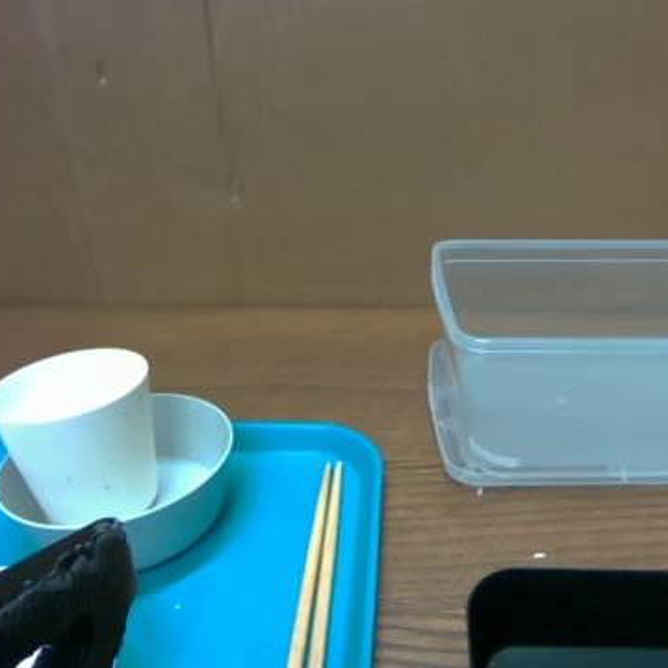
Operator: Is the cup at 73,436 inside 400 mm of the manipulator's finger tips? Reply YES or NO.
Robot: YES
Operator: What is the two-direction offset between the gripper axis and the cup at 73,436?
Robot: 168 mm left and 96 mm down
